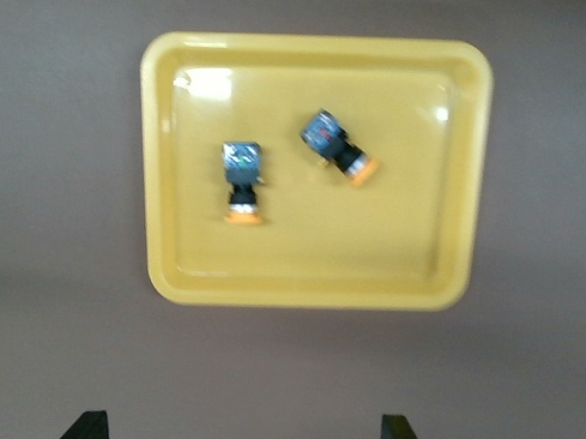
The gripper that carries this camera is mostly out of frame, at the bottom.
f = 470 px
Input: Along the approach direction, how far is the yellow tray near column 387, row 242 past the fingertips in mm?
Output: It's 342 mm.
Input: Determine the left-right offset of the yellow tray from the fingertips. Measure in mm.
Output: Approximately 130 mm right.
